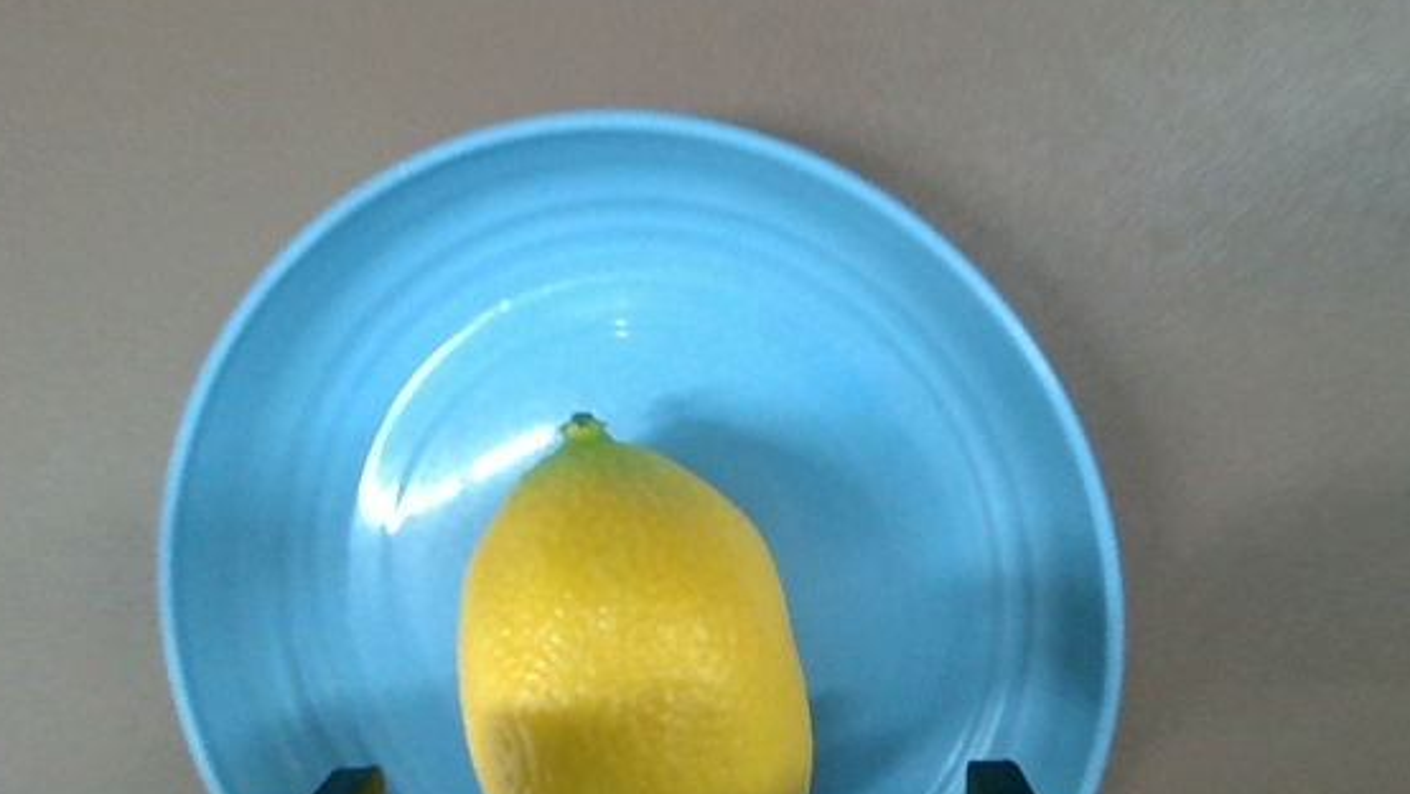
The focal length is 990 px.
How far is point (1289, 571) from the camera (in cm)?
19.5
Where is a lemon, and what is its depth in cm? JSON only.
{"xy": [637, 680], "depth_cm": 15.1}
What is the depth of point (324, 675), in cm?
21.6
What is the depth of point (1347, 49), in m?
0.18
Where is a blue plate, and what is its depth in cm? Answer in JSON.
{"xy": [942, 441], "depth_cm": 18.9}
